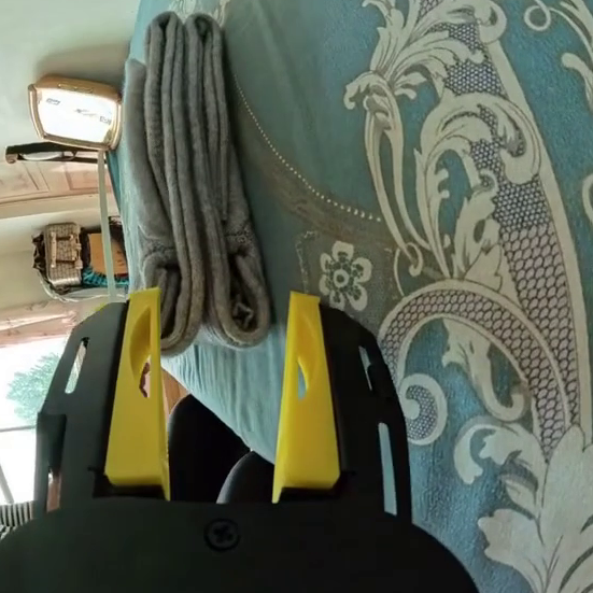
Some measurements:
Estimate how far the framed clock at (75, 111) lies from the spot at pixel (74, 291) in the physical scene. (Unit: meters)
1.937 m
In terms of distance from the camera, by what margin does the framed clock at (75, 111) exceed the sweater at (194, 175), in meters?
0.564 m
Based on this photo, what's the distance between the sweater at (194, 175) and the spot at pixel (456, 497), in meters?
0.250 m
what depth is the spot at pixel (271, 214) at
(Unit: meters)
0.208 m
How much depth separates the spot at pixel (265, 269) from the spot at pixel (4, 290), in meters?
1.909 m
